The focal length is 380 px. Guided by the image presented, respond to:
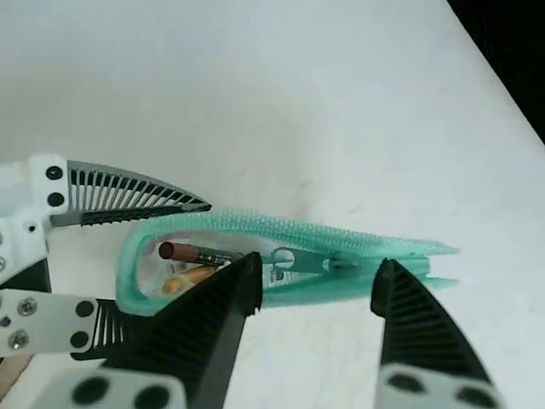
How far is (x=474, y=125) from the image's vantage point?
390mm

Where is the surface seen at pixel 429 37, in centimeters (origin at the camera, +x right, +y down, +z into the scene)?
(15.3, -17.2, 39.8)

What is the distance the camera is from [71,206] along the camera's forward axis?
0.171 m

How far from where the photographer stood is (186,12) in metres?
0.354

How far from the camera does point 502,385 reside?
34.9cm

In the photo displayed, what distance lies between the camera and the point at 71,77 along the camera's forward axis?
0.323m

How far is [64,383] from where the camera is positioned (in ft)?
0.240

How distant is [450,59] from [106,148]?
1.131 ft

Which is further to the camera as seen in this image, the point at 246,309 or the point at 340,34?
the point at 340,34

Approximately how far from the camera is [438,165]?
37.4 centimetres

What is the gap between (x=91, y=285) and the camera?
295 millimetres

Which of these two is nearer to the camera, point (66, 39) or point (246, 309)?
point (246, 309)

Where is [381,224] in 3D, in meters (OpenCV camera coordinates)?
(0.093, 0.018, 0.353)

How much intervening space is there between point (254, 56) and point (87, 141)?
0.165 meters

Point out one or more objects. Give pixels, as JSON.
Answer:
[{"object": "pouch", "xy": [341, 243]}, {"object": "brown pen", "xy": [192, 252]}]

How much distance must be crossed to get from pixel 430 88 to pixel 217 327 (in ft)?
1.205

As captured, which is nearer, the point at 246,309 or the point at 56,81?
the point at 246,309

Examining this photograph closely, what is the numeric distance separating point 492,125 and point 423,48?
0.348ft
